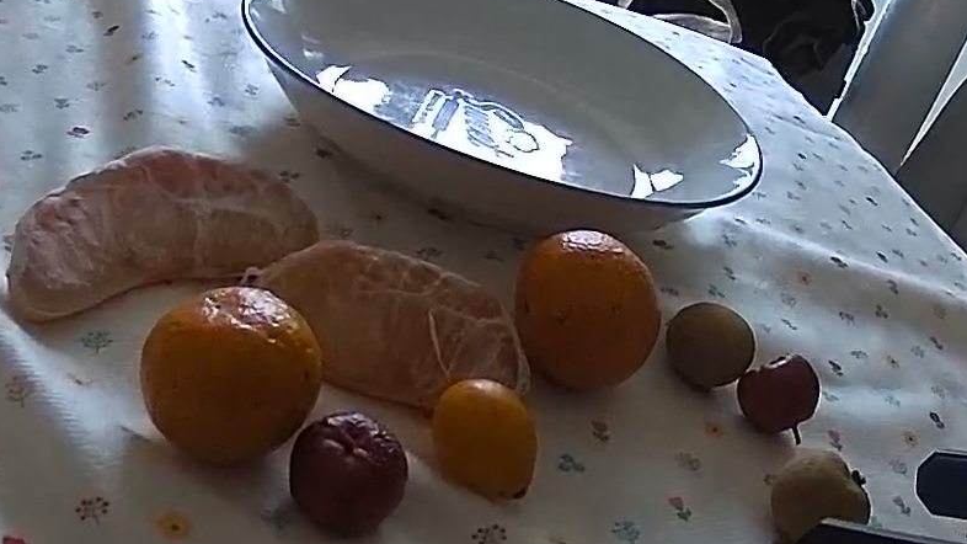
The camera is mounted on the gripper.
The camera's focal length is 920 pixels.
Query: If this picture were rotated 90 degrees clockwise, which of the small orange at column 233, row 360 or the brown fruit at column 350, row 470 would be further left? Return JSON.
Result: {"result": "the brown fruit"}
Query: Is the small orange at column 233, row 360 closest to the right or left edge of the photo? Return JSON.
Result: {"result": "left"}
